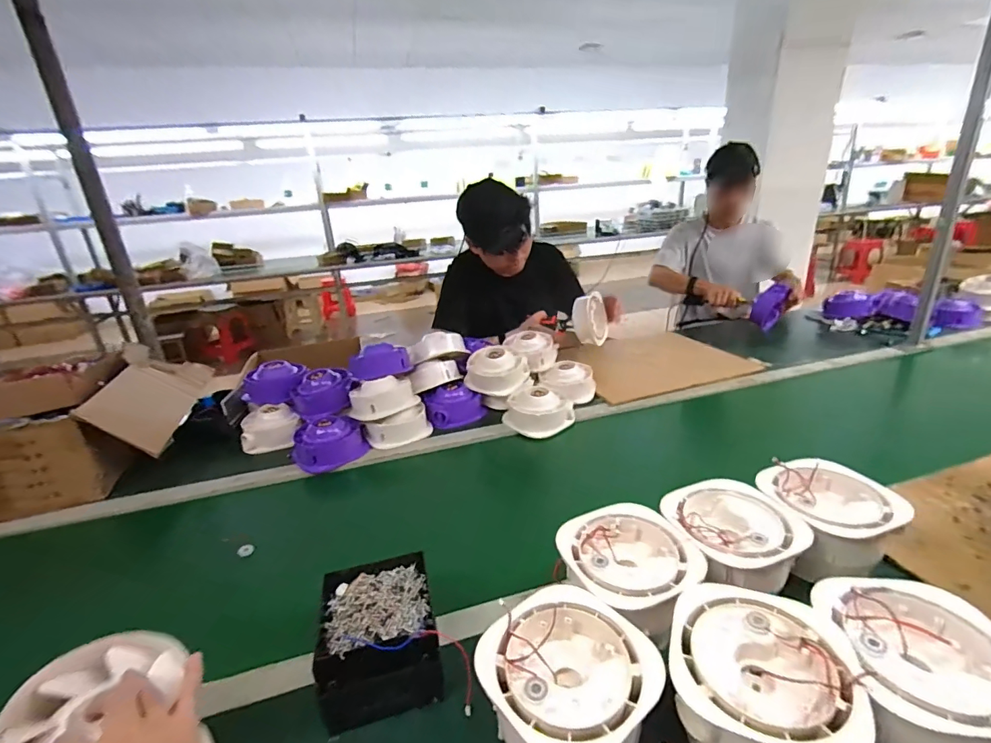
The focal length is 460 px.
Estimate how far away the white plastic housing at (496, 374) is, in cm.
107.3
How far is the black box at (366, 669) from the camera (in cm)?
50.4
